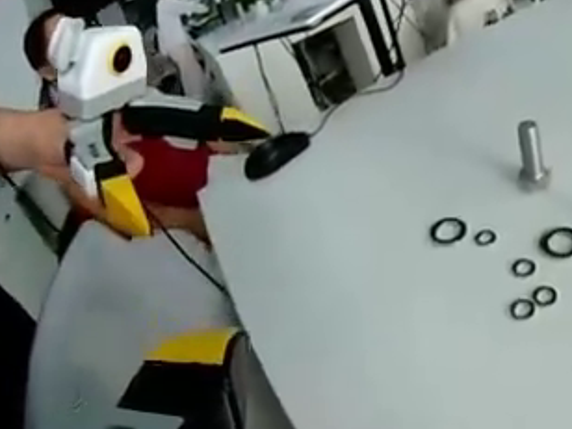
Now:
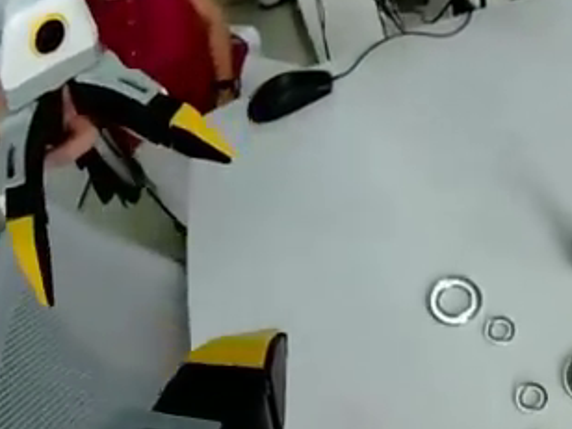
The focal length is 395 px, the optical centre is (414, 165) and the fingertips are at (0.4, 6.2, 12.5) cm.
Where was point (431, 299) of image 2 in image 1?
[431, 236]
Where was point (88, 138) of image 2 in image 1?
[133, 166]
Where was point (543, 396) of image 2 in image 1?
[531, 264]
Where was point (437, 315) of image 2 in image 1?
[437, 243]
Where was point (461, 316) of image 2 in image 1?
[455, 239]
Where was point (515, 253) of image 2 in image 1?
[480, 194]
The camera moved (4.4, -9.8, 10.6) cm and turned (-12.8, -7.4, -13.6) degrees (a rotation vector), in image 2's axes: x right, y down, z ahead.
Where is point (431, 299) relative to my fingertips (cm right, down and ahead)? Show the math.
Match in image 1: (431, 236)
Lens distortion: small
Corrected for the turn = (431, 236) rotated by (12.8, 7.4, 13.6) degrees = (475, 156)
Shift in y = 156 - 299 = -143 px
Pixels from centre = 156 - 165 = -9 px
Depth = (focal length × move down - pixels from centre × move ahead) / shift = (395 × (-9.8) - (-9) × 10.6) / (-143) = (-3871 - (-95.4)) / (-143) = -3775.6 / (-143) = 26.4 cm
Right of the camera ≈ 1.2 cm
Down from the camera ≈ 9.3 cm
From the fingertips = (right, down, depth) - fingertips = (1.2, 9.3, 26.4) - (0.4, 6.2, 12.5) = (0.8, 3.1, 13.9) cm
Between the fingers? no
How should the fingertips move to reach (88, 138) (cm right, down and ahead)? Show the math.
Match in image 1: (133, 166)
Lens distortion: too large to triangulate
Estimated depth ≈ 21.2 cm
Right of the camera ≈ -23.5 cm
Down from the camera ≈ -2.0 cm
From the fingertips = (right, down, depth) - fingertips = (-23.5, -2.0, 21.2) - (0.4, 6.2, 12.5) = (-23.9, -8.2, 8.7) cm
Between the fingers? no
